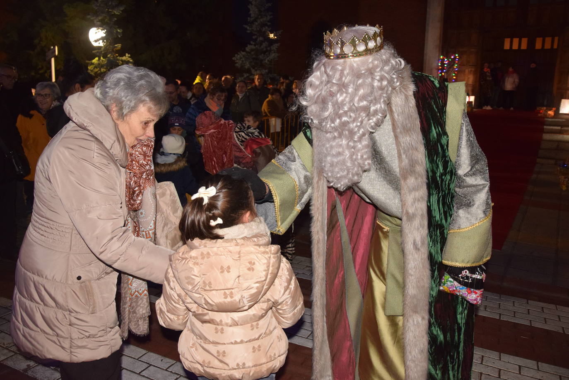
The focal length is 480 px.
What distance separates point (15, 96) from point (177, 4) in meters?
21.7

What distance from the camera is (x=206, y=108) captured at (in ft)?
27.5

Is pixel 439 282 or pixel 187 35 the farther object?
pixel 187 35

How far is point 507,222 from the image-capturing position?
304 inches

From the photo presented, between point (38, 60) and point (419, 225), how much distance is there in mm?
26213

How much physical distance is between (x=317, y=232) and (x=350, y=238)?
0.35 m

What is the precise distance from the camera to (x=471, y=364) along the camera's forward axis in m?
2.67

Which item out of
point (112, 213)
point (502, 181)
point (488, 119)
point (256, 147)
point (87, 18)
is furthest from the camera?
point (87, 18)

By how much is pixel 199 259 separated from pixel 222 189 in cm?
34

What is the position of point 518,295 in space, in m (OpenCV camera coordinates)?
(2.47, 1.11, 5.05)

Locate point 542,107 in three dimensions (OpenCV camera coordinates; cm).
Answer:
(1014, -324, 1877)

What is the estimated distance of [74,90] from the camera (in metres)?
5.79

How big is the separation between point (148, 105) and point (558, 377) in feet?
11.4

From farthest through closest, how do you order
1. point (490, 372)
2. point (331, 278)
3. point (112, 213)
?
point (490, 372)
point (331, 278)
point (112, 213)

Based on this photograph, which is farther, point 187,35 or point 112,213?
point 187,35

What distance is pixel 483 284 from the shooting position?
7.93 ft

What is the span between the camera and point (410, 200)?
2242mm

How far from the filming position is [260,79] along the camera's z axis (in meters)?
12.5

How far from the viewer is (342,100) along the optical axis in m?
2.31

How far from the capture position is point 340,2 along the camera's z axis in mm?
22188

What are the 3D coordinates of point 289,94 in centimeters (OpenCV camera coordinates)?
(15, -282, 1418)

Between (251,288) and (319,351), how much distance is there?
73cm

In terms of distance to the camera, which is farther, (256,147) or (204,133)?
(204,133)
